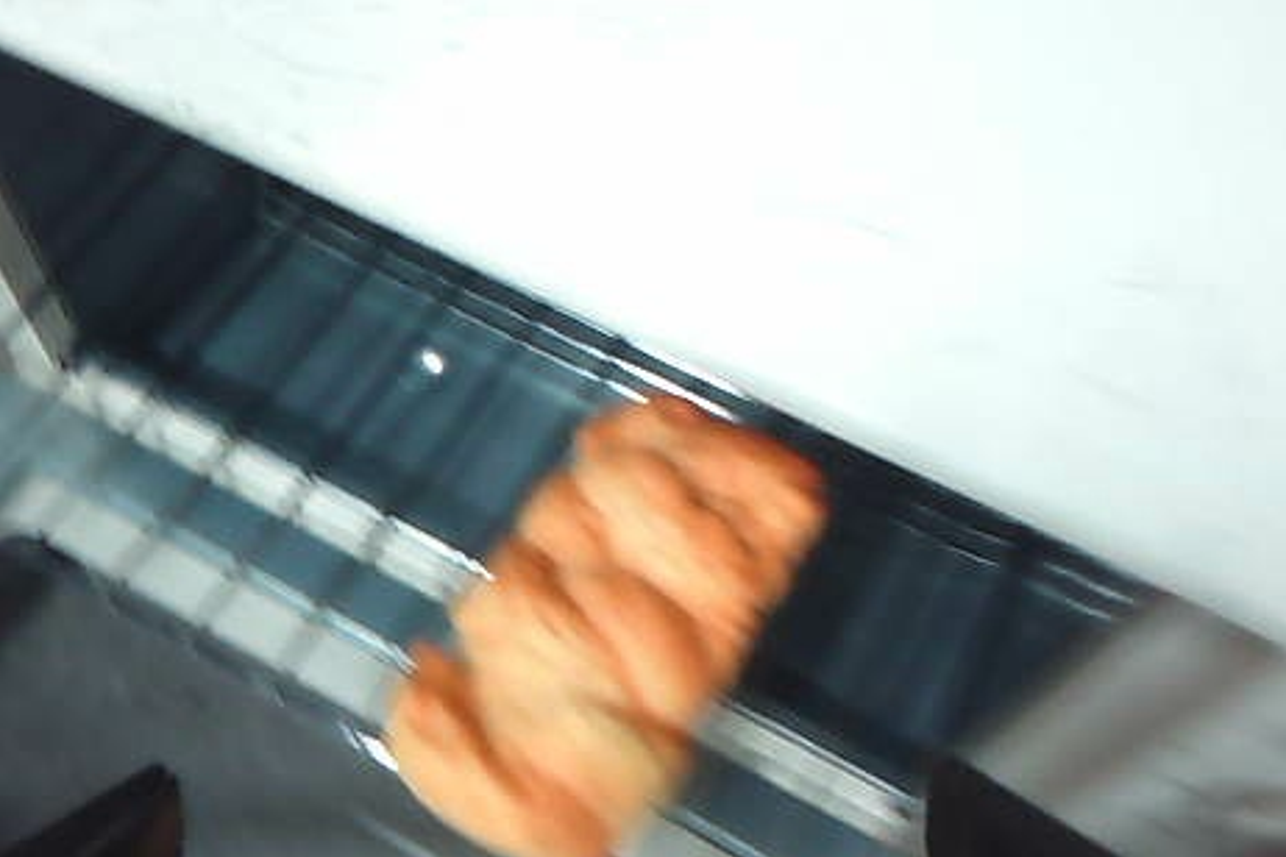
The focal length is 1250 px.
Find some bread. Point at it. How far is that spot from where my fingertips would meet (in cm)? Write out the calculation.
Where the fingertips would meet: at (563, 804), depth: about 12.3 cm
Bread: at (633, 582), depth: about 23.8 cm
Forward = object depth - fingertip depth = 23.8 - 12.3 = 11.5 cm
Right of the fingertips: about 1.4 cm
Down from the fingertips: about -1.4 cm
Straight-line distance = sqrt(forward^2 + right^2 + down^2) = sqrt(11.5^2 + 1.4^2 + (-1.4)^2) = 11.7 cm
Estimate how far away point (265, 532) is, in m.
0.34
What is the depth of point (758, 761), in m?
0.29
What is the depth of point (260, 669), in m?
0.35
